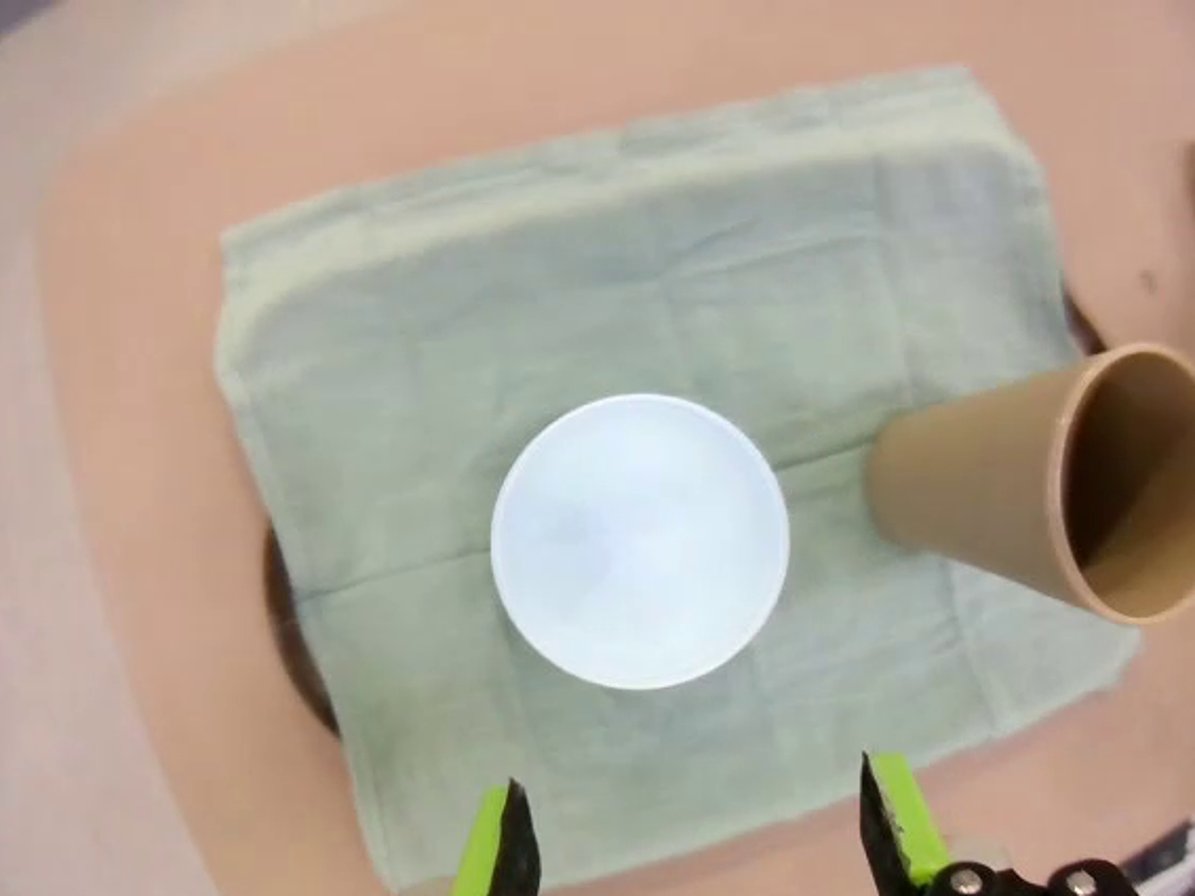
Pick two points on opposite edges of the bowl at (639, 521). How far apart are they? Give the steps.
True size ≈ 12.2 cm
Edge pixels: (492, 541), (787, 541)
Apparent size = 787 - 492 = 295 px
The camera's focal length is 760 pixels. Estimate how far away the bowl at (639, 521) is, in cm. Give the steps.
Distance from the camera = focal length * true size / apparent size = 760 * 12.2 / 295 = 31.4 cm
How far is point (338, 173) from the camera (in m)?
0.300
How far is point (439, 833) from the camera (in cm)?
32.1
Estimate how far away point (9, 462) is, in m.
0.273
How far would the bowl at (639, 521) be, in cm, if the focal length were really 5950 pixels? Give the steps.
Distance from the camera = focal length * true size / apparent size = 5950 * 12.2 / 295 = 246.1 cm
